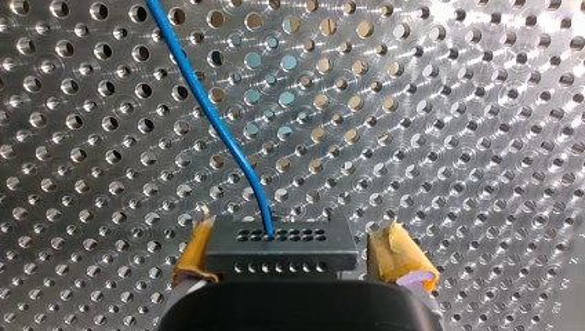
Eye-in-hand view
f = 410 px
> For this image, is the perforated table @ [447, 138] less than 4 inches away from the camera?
Nope
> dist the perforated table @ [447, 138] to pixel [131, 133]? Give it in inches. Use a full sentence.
The perforated table @ [447, 138] and pixel [131, 133] sit about 7.4 inches from each other.
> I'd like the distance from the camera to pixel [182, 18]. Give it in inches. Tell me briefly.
The camera's distance to pixel [182, 18] comes out to 8.9 inches.
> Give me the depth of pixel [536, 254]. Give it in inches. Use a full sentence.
From where the picture was taken, pixel [536, 254] is about 11.2 inches away.
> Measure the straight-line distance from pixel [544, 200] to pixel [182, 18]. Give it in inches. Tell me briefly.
Pixel [544, 200] and pixel [182, 18] are 9.8 inches apart.
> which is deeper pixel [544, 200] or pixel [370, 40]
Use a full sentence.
Of pixel [544, 200] and pixel [370, 40], the more distant from the viewpoint is pixel [544, 200].
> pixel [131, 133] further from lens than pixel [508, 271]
Nope
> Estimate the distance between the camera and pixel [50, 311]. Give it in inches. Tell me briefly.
Pixel [50, 311] has a depth from the camera of 11.3 inches.
